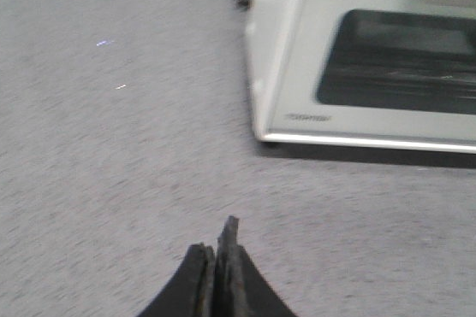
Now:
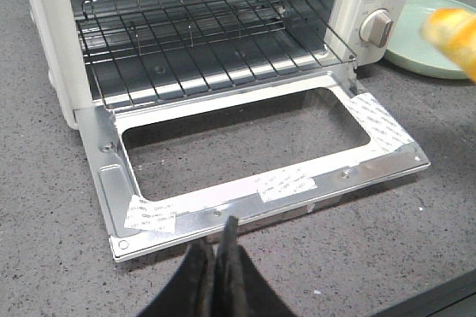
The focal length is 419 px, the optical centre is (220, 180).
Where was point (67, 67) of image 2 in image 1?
[282, 79]
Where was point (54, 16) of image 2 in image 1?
[294, 30]
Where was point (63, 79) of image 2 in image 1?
[273, 89]
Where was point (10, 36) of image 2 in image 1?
[212, 44]
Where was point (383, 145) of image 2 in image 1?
out of view
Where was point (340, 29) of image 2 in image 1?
out of view
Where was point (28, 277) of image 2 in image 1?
hidden
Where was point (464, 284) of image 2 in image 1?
out of view
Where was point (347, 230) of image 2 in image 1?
out of view
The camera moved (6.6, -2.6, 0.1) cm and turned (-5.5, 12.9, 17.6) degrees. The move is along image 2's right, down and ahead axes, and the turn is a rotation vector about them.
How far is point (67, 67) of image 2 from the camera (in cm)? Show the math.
In image 1: (282, 79)
Lens distortion: small
Corrected for the turn = (282, 79) rotated by (5.5, -12.9, -17.6) degrees = (148, 36)
Disparity in x = 148 - 67 = 81 px
Pixels from centre = 148 - 220 = -72 px
Depth = (focal length · move right - pixels from centre · move ahead) / disparity = (419 · 6.6 - (-72) · 0.1) / 81 = (2765.4 - (-7.2)) / 81 = 2772.6 / 81 = 34.2 cm
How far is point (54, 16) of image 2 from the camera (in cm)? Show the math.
In image 1: (294, 30)
Lens distortion: small
Corrected for the turn = (294, 30) rotated by (5.5, -12.9, -17.6) degrees = (144, -18)
Disparity in x = 144 - 54 = 90 px
Pixels from centre = 144 - 220 = -76 px
Depth = (focal length · move right - pixels from centre · move ahead) / disparity = (419 · 6.6 - (-76) · 0.1) / 90 = (2765.4 - (-7.6)) / 90 = 2773 / 90 = 30.8 cm
